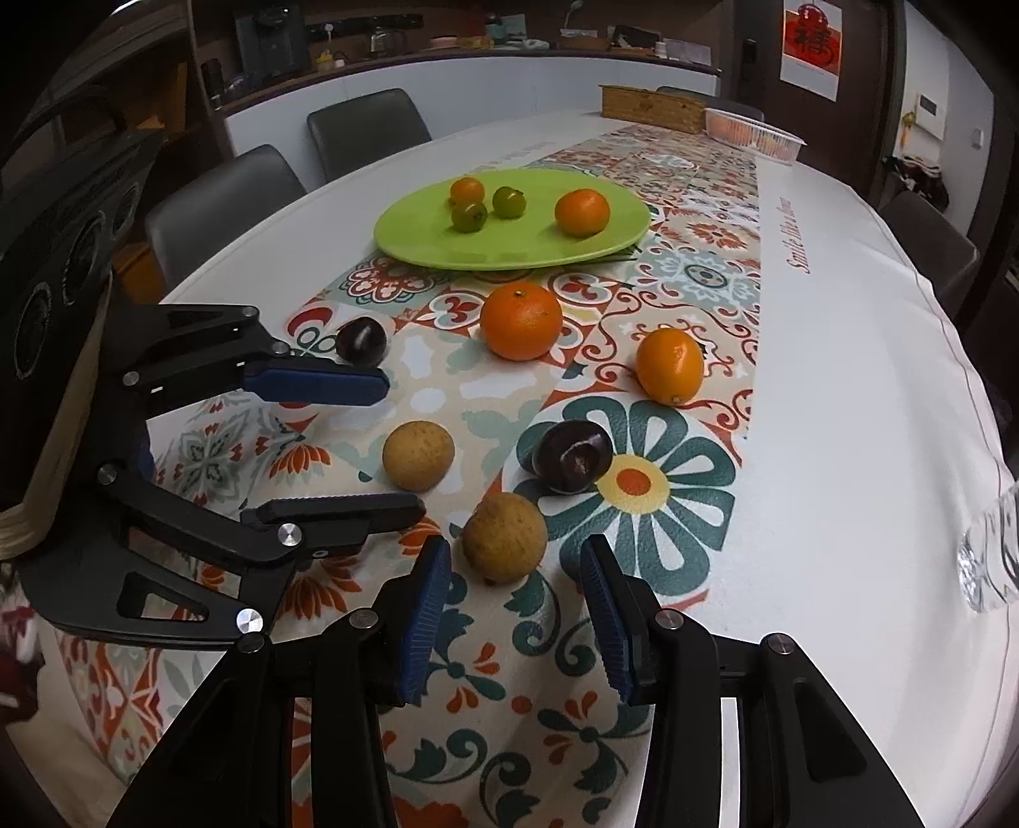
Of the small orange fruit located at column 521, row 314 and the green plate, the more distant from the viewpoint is the green plate.
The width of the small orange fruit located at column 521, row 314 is 3.8 cm.
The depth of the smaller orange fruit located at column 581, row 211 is 23.8 cm.
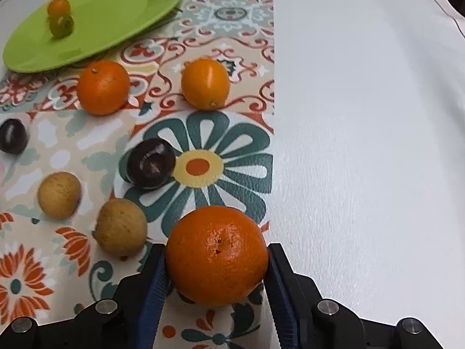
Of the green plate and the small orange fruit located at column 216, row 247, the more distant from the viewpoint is the green plate.
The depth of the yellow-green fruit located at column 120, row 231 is 13.0 cm.
